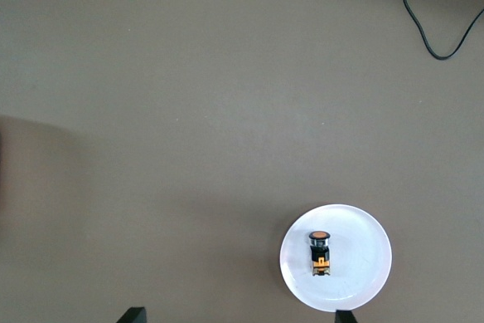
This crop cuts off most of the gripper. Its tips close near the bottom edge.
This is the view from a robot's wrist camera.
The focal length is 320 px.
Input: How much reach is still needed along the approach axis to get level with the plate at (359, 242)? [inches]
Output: 14.7 in
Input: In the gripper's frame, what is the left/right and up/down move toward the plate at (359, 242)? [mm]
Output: right by 174 mm, down by 55 mm
